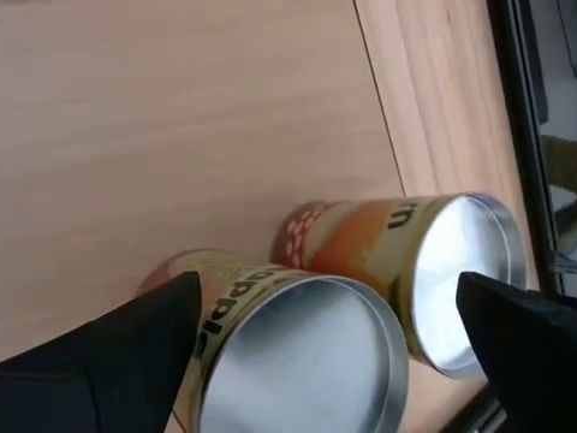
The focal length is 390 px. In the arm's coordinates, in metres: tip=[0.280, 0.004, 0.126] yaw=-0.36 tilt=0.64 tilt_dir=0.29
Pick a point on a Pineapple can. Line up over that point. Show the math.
Pineapple can: at (302, 349)
Spot straight below the gripper: (327, 283)
Gap right in the image ≈ -0.007 m
Gap up in the image ≈ -0.019 m
Image right, in the arm's axes = (cos(yaw), sin(yaw)) = (cos(-0.36), sin(-0.36)) = (0.936, -0.352)
Image up, in the arm's axes = (-sin(yaw), cos(yaw)) = (0.352, 0.936)
Move = gap right · image right + gap up · image up = -0.007 · (0.936, -0.352) + (-0.019) · (0.352, 0.936) = (-0.013, -0.015) m
Goal = tip + move = (0.280, 0.004) + (-0.013, -0.015) = (0.267, -0.011) m
Length of the move = √((-0.013)² + (-0.015)²) = 0.01985 m
Lined up to begin with (within 0.02 m)? 0.01985 < 0.02, so yes
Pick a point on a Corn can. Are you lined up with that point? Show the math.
Corn can: at (422, 289)
Spot straight below the gripper: (327, 283)
Gap right in the image ≈ 0.037 m
Gap up in the image ≈ -0.005 m
Image right, in the arm's axes = (cos(yaw), sin(yaw)) = (cos(-0.36), sin(-0.36)) = (0.936, -0.352)
Image up, in the arm's axes = (-sin(yaw), cos(yaw)) = (0.352, 0.936)
Move = gap right · image right + gap up · image up = 0.037 · (0.936, -0.352) + (-0.005) · (0.352, 0.936) = (0.033, -0.018) m
Goal = tip + move = (0.280, 0.004) + (0.033, -0.018) = (0.313, -0.014) m
Length of the move = √(0.033² + (-0.018)²) = 0.038 m
Lined up (within 0.02 m)? 0.038 ≥ 0.02, so no
